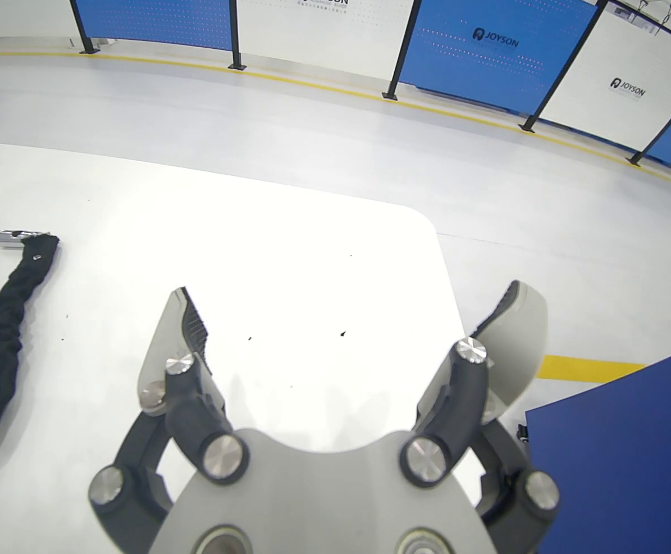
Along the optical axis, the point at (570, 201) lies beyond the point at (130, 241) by 159.8 cm.
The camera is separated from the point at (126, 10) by 207.3 cm.
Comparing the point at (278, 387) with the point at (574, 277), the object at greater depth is the point at (574, 277).
